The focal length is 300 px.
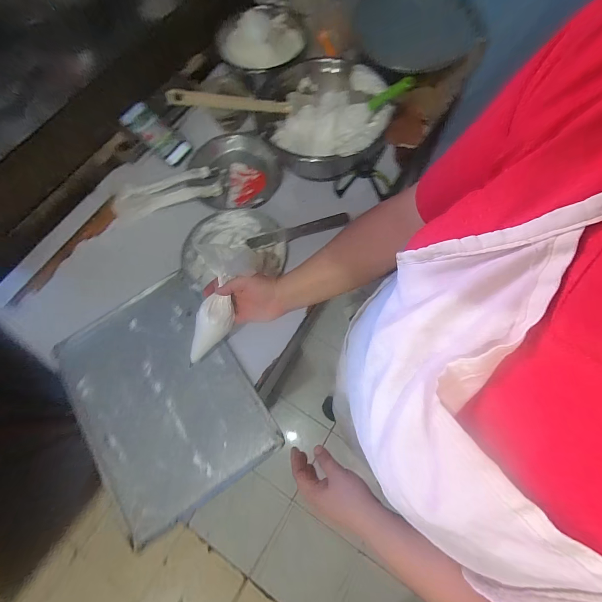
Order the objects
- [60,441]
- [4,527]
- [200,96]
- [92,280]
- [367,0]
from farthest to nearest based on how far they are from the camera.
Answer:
1. [4,527]
2. [60,441]
3. [367,0]
4. [92,280]
5. [200,96]

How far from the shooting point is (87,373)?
2.146 feet

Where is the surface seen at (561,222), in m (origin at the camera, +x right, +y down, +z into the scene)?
(0.141, -0.043, 0.163)

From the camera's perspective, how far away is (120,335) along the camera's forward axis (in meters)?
0.67

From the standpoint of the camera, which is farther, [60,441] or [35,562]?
[35,562]

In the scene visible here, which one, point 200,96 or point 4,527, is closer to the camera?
point 200,96

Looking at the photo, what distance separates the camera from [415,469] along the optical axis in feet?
0.60

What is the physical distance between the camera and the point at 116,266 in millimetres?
755

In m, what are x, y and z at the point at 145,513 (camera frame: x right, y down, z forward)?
(-0.288, 0.394, 0.558)

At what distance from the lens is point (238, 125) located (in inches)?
34.69

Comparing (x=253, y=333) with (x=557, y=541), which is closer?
(x=557, y=541)

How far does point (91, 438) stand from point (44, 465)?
73.8 centimetres

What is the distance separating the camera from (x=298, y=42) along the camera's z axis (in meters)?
0.86

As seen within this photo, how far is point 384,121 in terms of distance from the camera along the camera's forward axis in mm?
668

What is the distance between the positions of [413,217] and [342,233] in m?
0.10

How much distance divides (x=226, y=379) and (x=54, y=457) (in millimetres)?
951

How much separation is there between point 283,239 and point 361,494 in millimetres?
520

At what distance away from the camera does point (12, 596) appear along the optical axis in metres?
1.32

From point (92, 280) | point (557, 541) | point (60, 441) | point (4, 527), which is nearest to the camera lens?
point (557, 541)

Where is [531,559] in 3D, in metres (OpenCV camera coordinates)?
(0.109, 0.123, 0.142)

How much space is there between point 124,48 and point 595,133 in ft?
4.16

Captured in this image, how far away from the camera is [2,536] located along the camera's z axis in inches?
52.73

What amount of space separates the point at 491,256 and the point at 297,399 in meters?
1.22
